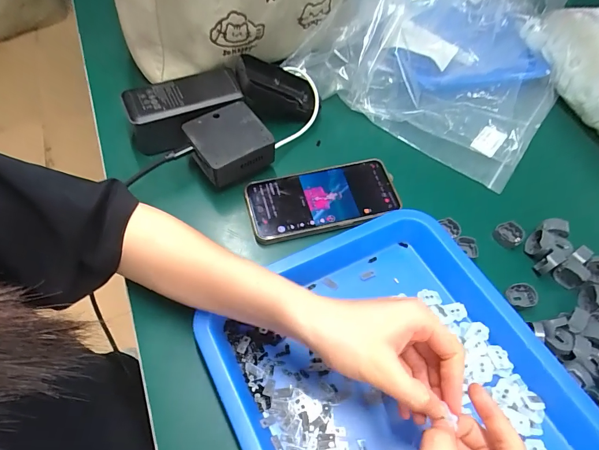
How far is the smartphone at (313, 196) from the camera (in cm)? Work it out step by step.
Edges: (249, 215), (393, 185)
Physical size parallel to the image plane ≈ 16.2 cm
Size in the image = sqrt((393 - 249)^2 + (215 - 185)^2) = 147 px
Focal length ≈ 360 px
Distance from the camera = focal length * physical size / size in the image = 360 * 16.2 / 147 = 39.7 cm
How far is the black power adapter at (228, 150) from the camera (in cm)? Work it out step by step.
Edges: (194, 160), (266, 127)
Physical size parallel to the image plane ≈ 8.8 cm
Size in the image = sqrt((266 - 194)^2 + (160 - 127)^2) = 79 px
Distance from the camera = focal length * physical size / size in the image = 360 * 8.8 / 79 = 40.1 cm
